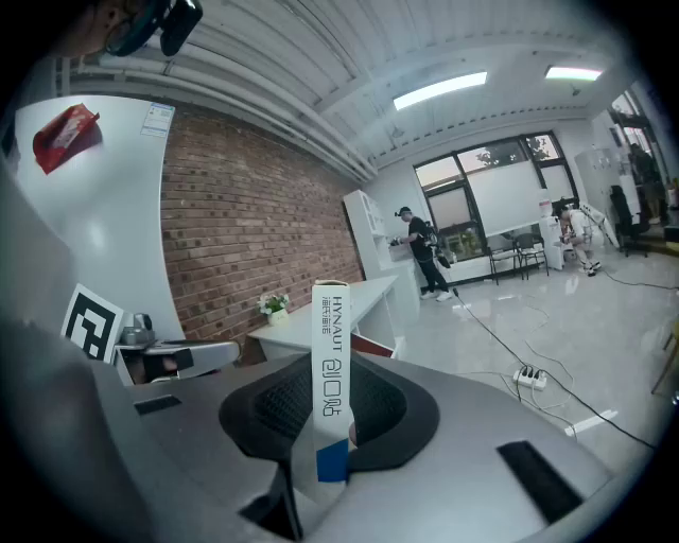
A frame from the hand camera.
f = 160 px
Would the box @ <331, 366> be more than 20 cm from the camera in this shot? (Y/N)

N.

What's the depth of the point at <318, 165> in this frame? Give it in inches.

73.8 in, roughly.

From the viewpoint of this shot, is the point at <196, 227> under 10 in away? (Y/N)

N.

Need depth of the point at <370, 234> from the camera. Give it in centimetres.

The point at <370, 234> sits about 203.4 cm away.

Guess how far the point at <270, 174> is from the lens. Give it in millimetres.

Estimated at 1185 mm.

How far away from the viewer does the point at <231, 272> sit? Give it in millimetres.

That's 835 mm.

